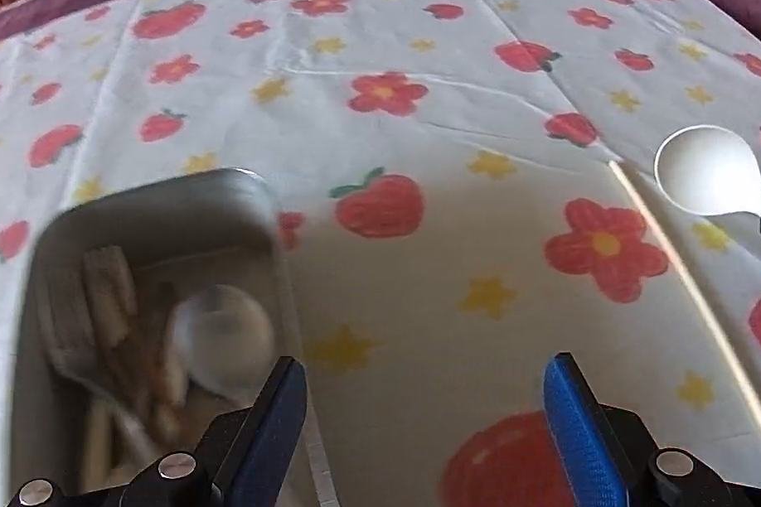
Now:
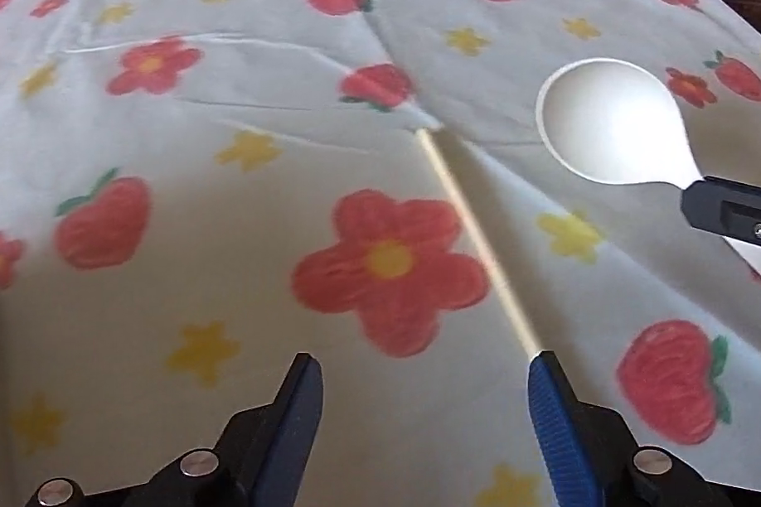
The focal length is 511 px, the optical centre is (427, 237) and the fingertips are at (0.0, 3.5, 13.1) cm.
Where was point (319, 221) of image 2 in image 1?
[556, 217]
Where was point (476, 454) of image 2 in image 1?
[673, 363]
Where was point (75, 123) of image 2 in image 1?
[326, 129]
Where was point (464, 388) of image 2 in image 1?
[662, 323]
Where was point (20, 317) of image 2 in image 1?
[311, 271]
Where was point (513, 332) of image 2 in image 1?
[687, 292]
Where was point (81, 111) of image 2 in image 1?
[328, 120]
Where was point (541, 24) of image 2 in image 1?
[672, 90]
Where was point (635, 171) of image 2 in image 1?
[723, 205]
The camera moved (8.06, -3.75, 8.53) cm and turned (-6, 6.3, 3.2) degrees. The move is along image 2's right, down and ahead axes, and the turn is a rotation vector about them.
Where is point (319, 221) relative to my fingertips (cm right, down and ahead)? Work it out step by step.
Match in image 1: (556, 217)
Lens distortion: small
Without the rotation = (556, 217) rotated by (6, -6.3, -3.2) degrees = (496, 158)
Parallax in x = 496 − 319 = 177 px
Pixels from centre = 496 − 427 = 69 px
Depth = (focal length × move right − pixels from centre × move ahead) / parallax = (511 × 8.06 − 69 × 8.53) / 177 = (4118.66 − 588.57) / 177 = 3530.09 / 177 = 19.9 cm
Right of the camera = (x − centre x) × depth / focal length = (319 − 427) × 19.9 / 511 = -4.2 cm
Down from the camera = (y − centre y) × depth / focal length = (221 − 237) × 19.9 / 511 = -0.6 cm
From the fingertips = (right, down, depth) − fingertips = (-4.2, -0.6, 19.9) − (0.0, 3.5, 13.1) = (-4.2, -4.1, 6.8) cm
Between the fingers? no
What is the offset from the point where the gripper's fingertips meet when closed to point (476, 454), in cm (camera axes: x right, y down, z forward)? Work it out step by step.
Match in image 1: (673, 363)
Lens distortion: large, but it has little effect on this depth
Without the rotation = (673, 363) rotated by (6, -6.3, -3.2) degrees = (608, 292)
Parallax in y = 292 − 454 = -162 px
Pixels from centre = 292 − 237 = 55 px
Depth = (focal length × move down − pixels from centre × move ahead) / parallax = (511 × (-3.75) − 55 × 8.53) / (-162) = (-1916.25 − 469.15) / (-162) = -2385.4 / (-162) = 14.7 cm
Right of the camera ≈ 1.5 cm
Down from the camera ≈ 6.7 cm
From the fingertips = (right, down, depth) − fingertips = (1.5, 6.7, 14.7) − (0.0, 3.5, 13.1) = (1.5, 3.2, 1.6) cm
Between the fingers? no
